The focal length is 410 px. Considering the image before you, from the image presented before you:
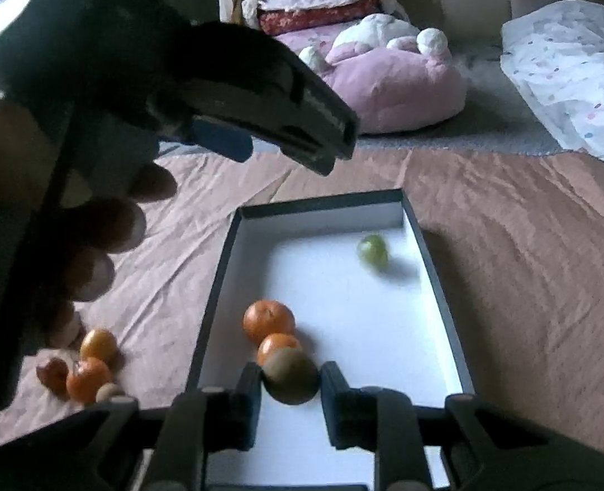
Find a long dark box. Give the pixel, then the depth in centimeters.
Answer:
(441, 313), 29.2 centimeters

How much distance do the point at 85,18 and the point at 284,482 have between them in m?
0.257

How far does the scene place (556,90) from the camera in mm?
766

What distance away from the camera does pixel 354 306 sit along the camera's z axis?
0.353 metres

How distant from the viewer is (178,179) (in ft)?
2.046

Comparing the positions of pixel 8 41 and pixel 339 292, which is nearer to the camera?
pixel 8 41

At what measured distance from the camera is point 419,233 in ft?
1.198

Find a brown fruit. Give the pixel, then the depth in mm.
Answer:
[290, 375], 130 mm

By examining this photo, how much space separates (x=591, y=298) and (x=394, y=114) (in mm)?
433

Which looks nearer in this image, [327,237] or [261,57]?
[261,57]

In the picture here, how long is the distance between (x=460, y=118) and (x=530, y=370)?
1.901 feet

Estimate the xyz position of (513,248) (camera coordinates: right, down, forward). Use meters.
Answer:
(0.215, 0.000, 0.383)

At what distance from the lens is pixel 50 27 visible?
0.075m

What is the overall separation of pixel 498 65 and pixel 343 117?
1298 mm

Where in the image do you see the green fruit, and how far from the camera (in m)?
(374, 250), 0.372 m

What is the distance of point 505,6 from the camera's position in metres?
1.464

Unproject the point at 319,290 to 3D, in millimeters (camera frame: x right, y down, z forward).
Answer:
(16, 41, 377)

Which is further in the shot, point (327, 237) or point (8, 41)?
point (327, 237)

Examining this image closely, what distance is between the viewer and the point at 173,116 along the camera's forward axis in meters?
0.134

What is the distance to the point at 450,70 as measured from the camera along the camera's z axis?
0.623 metres
